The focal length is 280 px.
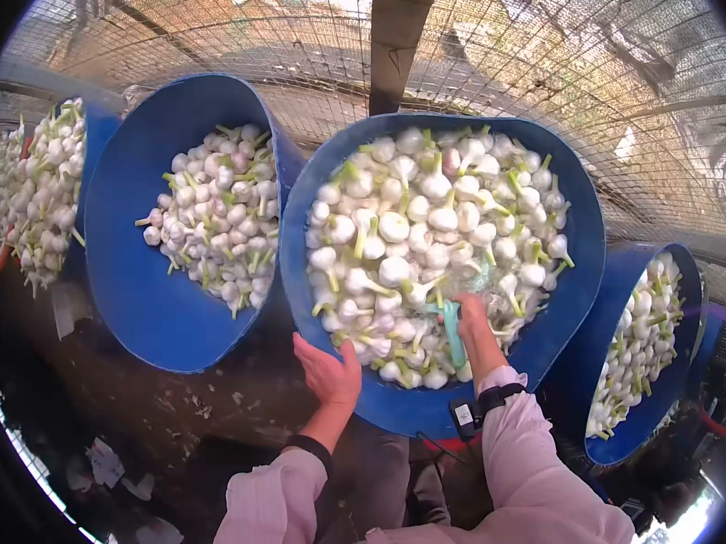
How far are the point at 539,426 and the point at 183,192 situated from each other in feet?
2.795

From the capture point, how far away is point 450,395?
55.6cm

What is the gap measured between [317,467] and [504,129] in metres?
0.610

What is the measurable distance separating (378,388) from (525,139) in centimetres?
58.5

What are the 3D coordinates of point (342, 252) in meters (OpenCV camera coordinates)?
(-0.036, -0.034, 0.496)

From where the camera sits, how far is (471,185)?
0.461 meters

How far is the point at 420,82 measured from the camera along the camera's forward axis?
0.336 m

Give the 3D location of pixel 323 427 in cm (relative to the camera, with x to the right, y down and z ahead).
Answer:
(-5.5, 21.3, 33.5)

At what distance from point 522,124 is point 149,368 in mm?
1625

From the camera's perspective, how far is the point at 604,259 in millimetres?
380

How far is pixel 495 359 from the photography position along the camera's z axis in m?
0.394

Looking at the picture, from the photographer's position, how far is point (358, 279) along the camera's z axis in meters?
0.508

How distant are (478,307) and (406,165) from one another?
0.281 meters

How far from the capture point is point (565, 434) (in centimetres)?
49.7

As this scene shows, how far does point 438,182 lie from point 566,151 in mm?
270

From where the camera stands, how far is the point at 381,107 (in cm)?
41.5

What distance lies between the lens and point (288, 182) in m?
0.414

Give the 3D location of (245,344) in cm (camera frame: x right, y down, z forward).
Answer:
(-43.7, 27.1, 94.7)
